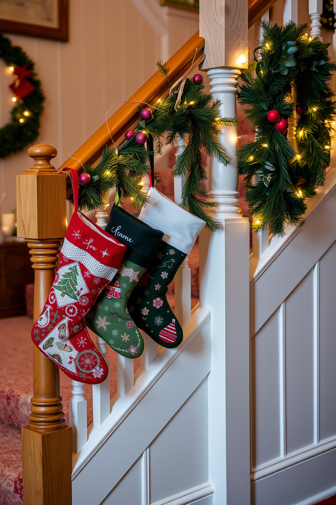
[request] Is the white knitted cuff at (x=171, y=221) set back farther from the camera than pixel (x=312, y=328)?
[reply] Nope.
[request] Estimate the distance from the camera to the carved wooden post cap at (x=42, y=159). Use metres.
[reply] 1.85
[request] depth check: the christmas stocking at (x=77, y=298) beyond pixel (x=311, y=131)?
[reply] Nope.
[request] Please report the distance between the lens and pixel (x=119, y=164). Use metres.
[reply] 1.88
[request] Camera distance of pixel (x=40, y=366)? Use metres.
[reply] 1.86
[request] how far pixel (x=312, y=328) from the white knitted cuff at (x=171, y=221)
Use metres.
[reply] 0.68
